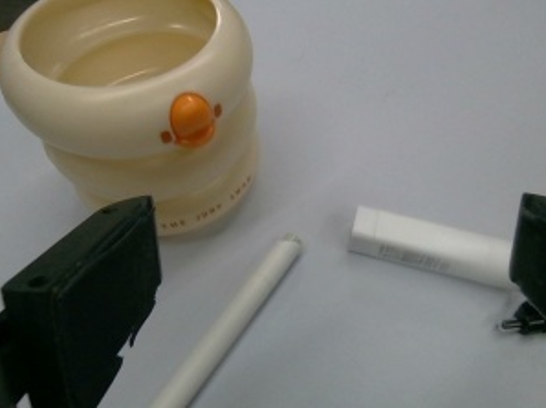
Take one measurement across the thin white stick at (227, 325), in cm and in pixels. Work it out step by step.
True size ≈ 1.4 cm
Opposite edges: (218, 318), (242, 336)
Apparent size = √((242 − 218)² + (336 − 318)²) = 30 px
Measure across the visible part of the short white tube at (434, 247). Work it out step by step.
True size ≈ 2.5 cm
Opposite edges: (429, 271), (440, 225)
Apparent size = √((440 − 429)² + (271 − 225)²) = 47 px
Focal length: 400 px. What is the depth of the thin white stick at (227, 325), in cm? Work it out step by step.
Depth = focal length × true size ÷ apparent size = 400 × 1.4 ÷ 30 = 18.7 cm
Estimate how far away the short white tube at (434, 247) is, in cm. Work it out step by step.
Depth = focal length × true size ÷ apparent size = 400 × 2.5 ÷ 47 = 21.3 cm
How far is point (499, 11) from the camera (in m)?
0.354
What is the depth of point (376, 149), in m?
0.258
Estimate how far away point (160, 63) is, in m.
0.204
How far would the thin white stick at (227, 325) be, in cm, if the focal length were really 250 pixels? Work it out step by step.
Depth = focal length × true size ÷ apparent size = 250 × 1.4 ÷ 30 = 11.7 cm
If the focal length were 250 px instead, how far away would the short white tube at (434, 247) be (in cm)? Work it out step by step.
Depth = focal length × true size ÷ apparent size = 250 × 2.5 ÷ 47 = 13.3 cm
